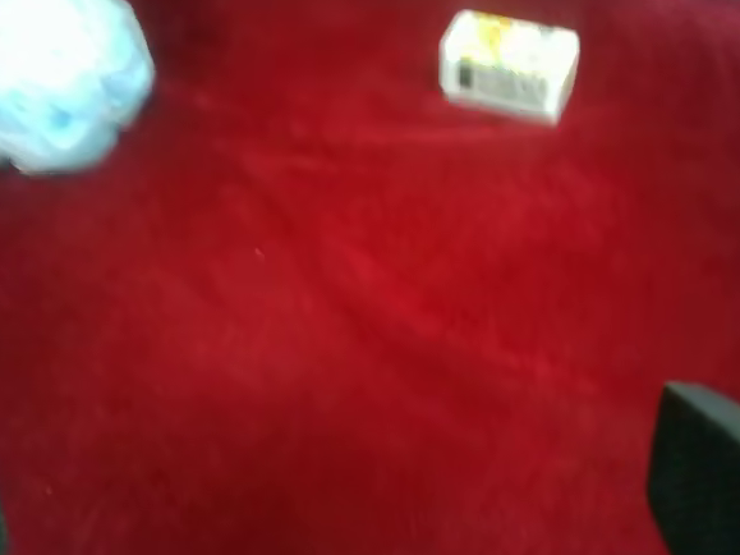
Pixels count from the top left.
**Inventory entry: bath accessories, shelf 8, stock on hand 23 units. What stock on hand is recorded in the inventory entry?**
23 units

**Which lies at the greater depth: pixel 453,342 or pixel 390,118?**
pixel 390,118

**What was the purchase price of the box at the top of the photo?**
The photo does not show what the box cost, so its price cannot be determined.

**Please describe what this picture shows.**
The picture shows a blurry view of a red, fabric-like surface with a pale blue, ruffled object at the upper left, a small white box with yellow and dark printing near the top, and a dark object at the right edge.

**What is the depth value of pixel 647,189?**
roughly 50.3 cm

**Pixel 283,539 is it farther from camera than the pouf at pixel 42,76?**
no

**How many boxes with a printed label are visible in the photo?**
There is one box with a printed label visible.

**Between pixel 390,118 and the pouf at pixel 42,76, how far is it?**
roughly 22.6 cm

